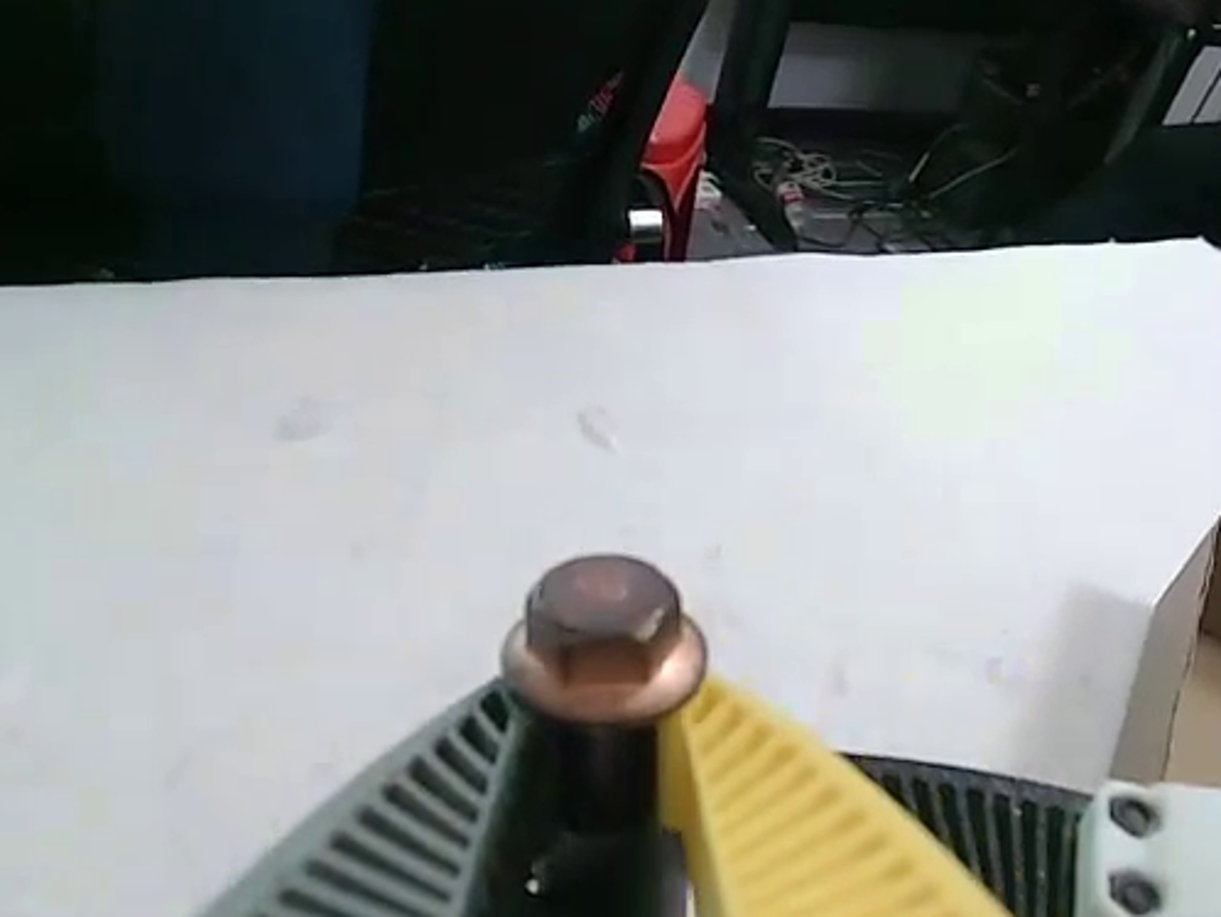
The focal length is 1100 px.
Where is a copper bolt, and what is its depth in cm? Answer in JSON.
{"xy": [604, 646], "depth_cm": 11.2}
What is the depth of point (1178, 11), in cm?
181.1
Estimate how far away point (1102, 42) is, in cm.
203.3
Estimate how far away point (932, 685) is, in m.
0.415
